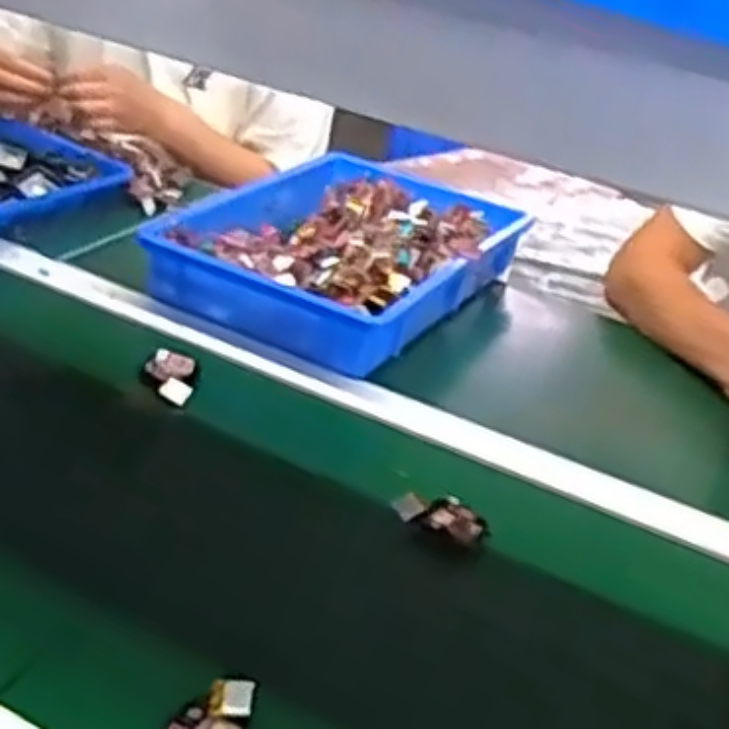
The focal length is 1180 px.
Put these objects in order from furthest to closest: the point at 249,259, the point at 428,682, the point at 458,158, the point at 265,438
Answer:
1. the point at 458,158
2. the point at 249,259
3. the point at 265,438
4. the point at 428,682

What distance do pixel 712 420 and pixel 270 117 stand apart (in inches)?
22.36

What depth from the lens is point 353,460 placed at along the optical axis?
0.887m

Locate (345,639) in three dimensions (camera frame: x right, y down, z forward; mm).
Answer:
(-13, 181, 786)

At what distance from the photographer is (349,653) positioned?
0.789 meters

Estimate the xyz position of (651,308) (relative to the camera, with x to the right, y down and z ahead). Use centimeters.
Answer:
(26.7, -5.3, 112.1)

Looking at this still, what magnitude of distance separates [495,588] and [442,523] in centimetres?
6.9

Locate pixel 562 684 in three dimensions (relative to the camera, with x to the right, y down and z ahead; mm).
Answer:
(136, 220, 833)

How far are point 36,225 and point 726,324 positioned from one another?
0.639 m

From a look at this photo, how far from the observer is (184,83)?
1.302 m

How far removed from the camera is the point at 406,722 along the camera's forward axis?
0.804 meters

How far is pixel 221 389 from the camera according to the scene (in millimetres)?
899

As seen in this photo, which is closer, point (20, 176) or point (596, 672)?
point (596, 672)

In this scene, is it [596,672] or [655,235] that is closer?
[596,672]

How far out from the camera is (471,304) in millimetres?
1113

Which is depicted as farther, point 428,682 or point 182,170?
point 182,170

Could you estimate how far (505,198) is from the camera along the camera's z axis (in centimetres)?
153.4

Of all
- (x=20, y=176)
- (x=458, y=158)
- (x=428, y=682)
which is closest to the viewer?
(x=428, y=682)

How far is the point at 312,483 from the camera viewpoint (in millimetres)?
805

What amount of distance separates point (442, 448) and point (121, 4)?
505 mm

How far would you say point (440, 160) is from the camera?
2684 millimetres

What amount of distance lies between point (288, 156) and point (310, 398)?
49.8cm

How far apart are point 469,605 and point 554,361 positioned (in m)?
0.377
